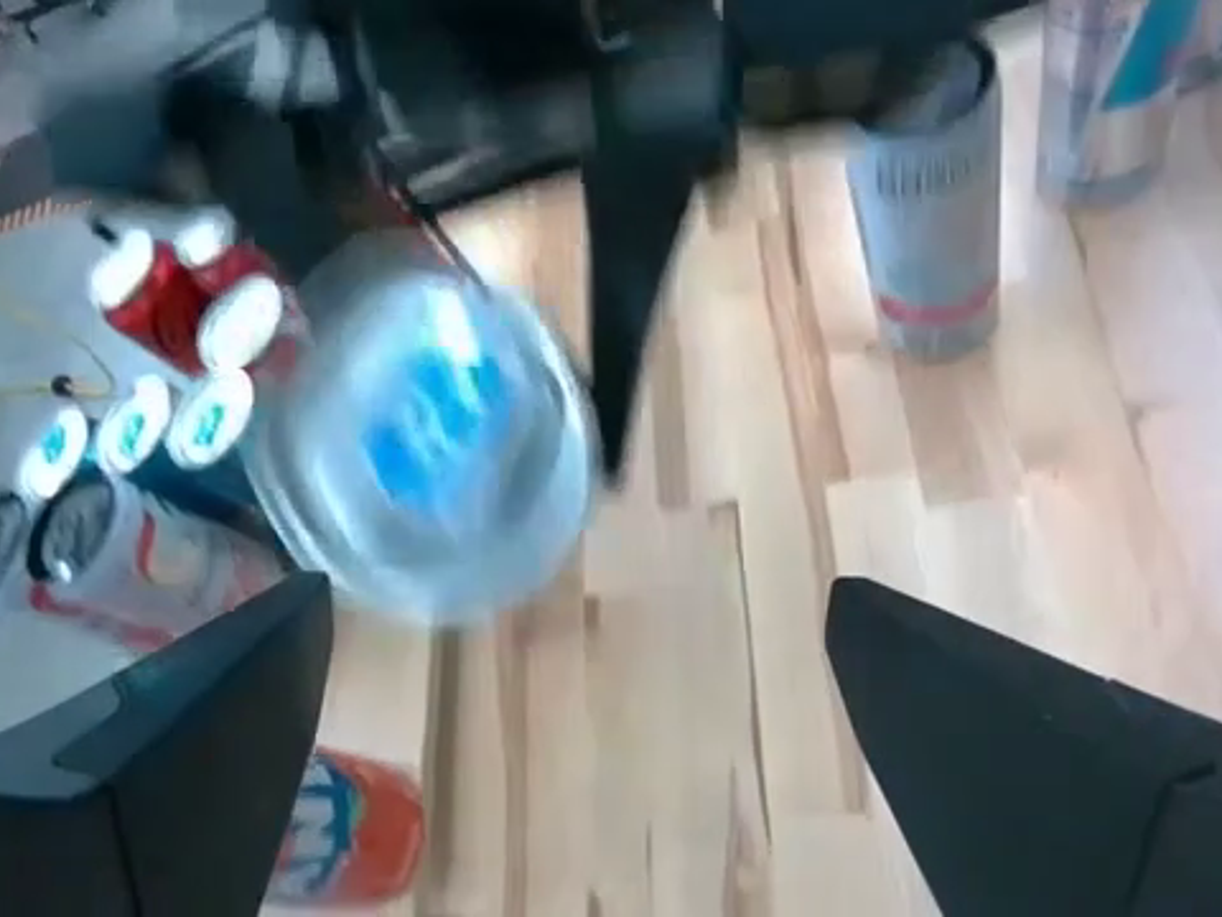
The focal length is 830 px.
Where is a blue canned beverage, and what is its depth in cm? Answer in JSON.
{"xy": [1113, 39], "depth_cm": 33.8}
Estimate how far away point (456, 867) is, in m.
0.422
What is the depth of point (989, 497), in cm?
38.0
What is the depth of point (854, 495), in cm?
40.9
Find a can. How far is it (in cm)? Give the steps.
Location: (925, 161)
Opposite edges: (854, 199), (999, 199)
Apparent size = 999 - 854 = 145 px
True size: about 5.8 cm
Distance from the camera = focal length * true size / apparent size = 830 * 5.8 / 145 = 33.2 cm
